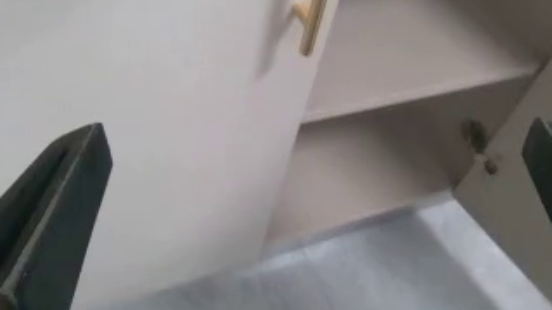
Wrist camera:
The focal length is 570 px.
closest to cam between pixel <419, 19> and pixel <341, 132>?
pixel <419, 19>
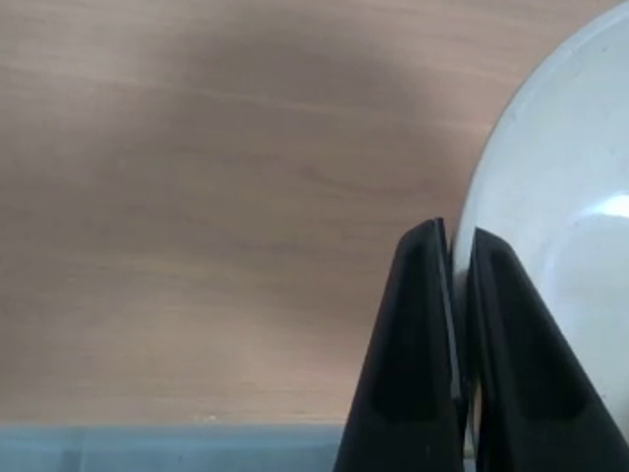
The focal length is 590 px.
closest to cam between pixel <579, 289> and pixel <24, 195>?
pixel <579, 289>
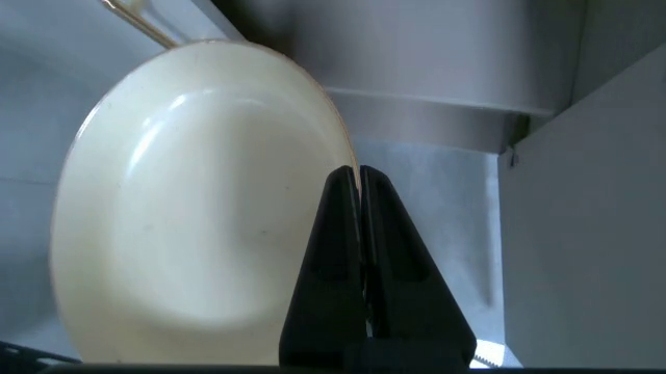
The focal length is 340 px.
closest to cam between pixel <334, 228> and pixel <496, 259>?
pixel <334, 228>
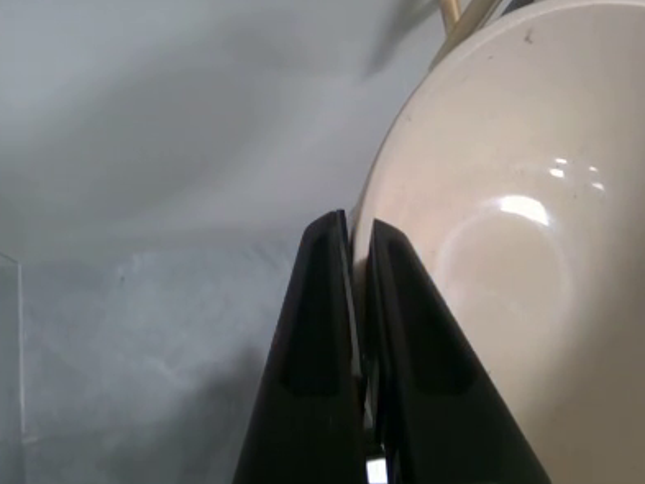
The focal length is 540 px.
closest to cam between pixel <621, 123> and pixel <189, 445>?
pixel <621, 123>
